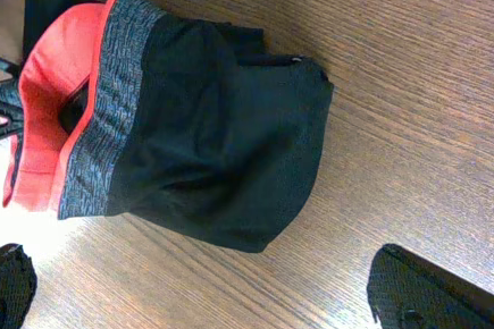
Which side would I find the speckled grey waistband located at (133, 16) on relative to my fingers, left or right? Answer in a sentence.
From the hand's current position, the speckled grey waistband located at (133, 16) is to the left.
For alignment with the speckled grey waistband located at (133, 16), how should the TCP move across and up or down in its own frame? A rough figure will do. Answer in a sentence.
In the tool frame, pointing the fingers straight at the speckled grey waistband located at (133, 16) calls for a shift of 4 centimeters left and 4 centimeters up.
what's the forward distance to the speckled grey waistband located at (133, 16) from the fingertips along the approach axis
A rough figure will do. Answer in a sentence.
The fingertips would come level with the speckled grey waistband located at (133, 16) after a forward move of 18 centimeters.
